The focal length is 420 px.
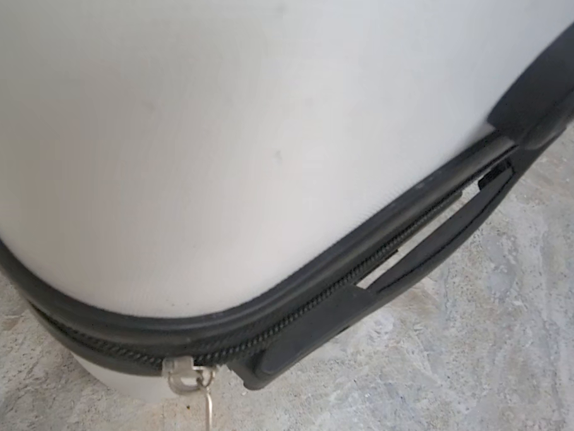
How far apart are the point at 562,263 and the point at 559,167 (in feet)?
0.318

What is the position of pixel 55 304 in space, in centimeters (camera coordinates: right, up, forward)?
(-5.2, -1.9, 8.7)

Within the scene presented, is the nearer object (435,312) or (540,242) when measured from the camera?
(435,312)

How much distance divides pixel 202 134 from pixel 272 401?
7.17 inches

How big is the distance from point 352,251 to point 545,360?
0.234m

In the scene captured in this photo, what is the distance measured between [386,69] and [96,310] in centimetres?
7.2

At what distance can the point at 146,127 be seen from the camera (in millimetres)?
58

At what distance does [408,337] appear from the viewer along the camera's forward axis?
26.1 cm

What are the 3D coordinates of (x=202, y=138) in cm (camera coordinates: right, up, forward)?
(-1.3, 1.0, 6.1)

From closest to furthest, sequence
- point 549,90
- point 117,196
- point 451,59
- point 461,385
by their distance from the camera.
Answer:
point 117,196 → point 451,59 → point 549,90 → point 461,385

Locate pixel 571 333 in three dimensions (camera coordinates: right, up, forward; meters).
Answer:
(0.175, -0.072, 0.304)

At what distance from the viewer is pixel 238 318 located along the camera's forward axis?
9.5 cm

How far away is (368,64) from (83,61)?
0.042 m

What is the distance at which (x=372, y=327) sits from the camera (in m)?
0.257

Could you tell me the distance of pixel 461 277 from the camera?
30.2 cm

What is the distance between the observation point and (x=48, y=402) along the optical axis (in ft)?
0.573

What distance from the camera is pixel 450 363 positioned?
0.858 ft

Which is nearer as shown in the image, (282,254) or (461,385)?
(282,254)

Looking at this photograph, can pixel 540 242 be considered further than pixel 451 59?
Yes

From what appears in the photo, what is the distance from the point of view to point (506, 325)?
291 millimetres

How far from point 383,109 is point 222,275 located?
0.041 m

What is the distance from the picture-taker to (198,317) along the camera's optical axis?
92 millimetres

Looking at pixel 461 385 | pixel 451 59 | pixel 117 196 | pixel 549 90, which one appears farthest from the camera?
pixel 461 385
